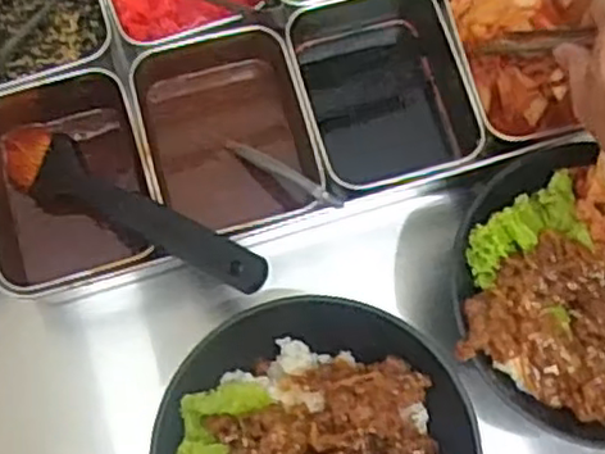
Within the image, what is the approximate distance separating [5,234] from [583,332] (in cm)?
36.5

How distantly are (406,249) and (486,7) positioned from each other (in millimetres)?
183

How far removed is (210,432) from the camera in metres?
0.484

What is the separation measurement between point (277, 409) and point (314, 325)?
2.27 inches

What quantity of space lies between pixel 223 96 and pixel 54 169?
0.405 feet

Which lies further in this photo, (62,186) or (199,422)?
(62,186)

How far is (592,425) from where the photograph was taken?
50.3cm

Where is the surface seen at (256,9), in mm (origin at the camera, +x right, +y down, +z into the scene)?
(-29, -140, 546)

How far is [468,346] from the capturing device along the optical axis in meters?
0.491

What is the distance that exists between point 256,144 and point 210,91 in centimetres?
4.7

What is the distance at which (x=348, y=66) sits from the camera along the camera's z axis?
72.1 centimetres

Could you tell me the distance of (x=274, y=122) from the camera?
1.912 ft

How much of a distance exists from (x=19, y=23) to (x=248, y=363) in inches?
10.84

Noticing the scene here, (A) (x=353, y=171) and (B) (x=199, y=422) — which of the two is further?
(A) (x=353, y=171)

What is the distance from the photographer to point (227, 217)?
575 millimetres

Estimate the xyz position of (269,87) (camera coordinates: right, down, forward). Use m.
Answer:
(-0.022, -0.095, 0.582)

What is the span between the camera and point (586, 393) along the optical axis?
0.504 meters

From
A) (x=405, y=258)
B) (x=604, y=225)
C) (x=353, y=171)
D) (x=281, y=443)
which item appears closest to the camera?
(x=281, y=443)

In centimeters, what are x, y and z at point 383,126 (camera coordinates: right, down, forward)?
(7.1, -8.7, 74.3)

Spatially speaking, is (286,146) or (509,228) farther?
(286,146)

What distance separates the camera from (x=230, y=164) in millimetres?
578

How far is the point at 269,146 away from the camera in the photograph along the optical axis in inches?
22.71

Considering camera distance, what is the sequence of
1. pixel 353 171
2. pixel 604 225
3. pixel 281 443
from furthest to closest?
pixel 353 171, pixel 604 225, pixel 281 443
